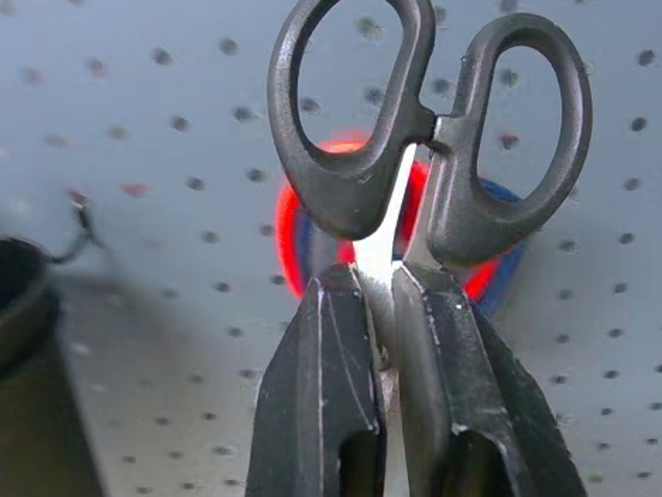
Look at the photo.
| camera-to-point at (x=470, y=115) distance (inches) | 4 |
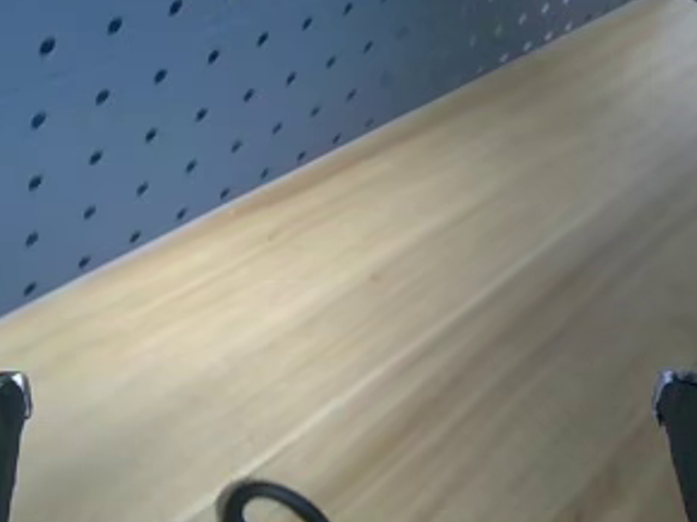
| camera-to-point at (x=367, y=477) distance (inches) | 12 |
